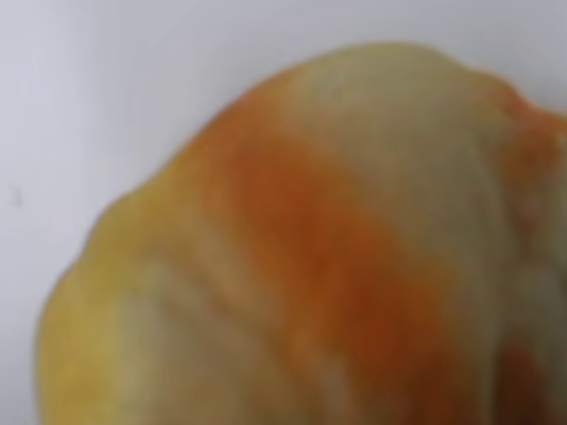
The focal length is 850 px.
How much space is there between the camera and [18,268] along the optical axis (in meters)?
0.201

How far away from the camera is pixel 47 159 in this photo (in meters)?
0.202

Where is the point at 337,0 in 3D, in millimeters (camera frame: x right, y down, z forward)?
(13, -50, 207)

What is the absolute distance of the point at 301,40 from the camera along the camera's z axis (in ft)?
0.680

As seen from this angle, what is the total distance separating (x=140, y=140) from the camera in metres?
0.204

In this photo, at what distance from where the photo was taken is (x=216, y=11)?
206 millimetres

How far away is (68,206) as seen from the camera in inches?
7.95

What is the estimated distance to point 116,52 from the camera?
20.4 centimetres

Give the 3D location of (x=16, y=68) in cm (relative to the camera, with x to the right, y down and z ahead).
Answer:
(-6.4, -3.4, 20.3)

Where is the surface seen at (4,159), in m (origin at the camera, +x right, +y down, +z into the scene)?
(-0.067, -0.013, 0.202)

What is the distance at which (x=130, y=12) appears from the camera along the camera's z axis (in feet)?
0.673

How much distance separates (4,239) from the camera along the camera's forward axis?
0.659 ft
